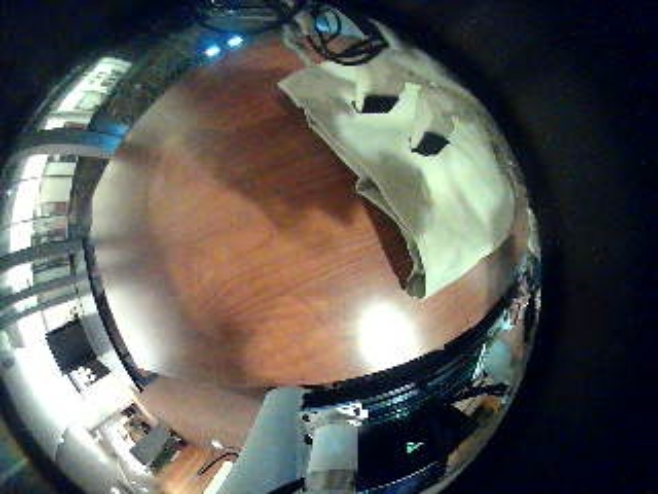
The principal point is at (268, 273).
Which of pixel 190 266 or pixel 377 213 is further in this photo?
pixel 190 266

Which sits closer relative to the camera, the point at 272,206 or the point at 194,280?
the point at 272,206

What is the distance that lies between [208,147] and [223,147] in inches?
0.90

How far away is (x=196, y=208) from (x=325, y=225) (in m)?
0.15

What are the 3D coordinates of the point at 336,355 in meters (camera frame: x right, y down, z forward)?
(0.076, 0.091, 0.151)

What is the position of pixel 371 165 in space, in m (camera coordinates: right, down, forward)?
(0.076, -0.080, 0.084)

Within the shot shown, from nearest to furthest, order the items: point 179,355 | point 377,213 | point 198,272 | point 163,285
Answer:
point 377,213, point 198,272, point 163,285, point 179,355

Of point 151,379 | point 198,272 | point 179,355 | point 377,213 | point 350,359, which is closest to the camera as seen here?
point 377,213

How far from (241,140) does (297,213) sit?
0.11 metres

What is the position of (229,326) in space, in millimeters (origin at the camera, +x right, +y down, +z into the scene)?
(-48, 66, 185)

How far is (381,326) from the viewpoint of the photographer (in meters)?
0.13

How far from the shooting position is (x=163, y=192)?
0.590 feet

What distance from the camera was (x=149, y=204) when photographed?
19.3 cm

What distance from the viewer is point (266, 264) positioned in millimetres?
155

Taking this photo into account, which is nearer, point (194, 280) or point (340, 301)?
point (340, 301)

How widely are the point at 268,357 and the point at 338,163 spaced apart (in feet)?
0.74

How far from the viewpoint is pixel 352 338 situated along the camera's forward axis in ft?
0.47

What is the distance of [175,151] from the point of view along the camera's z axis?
162 mm

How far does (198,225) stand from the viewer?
6.72 inches

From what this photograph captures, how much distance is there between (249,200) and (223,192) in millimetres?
35

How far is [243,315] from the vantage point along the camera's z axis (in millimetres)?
175

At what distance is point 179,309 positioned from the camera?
20.8cm

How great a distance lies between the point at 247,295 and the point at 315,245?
0.290 feet
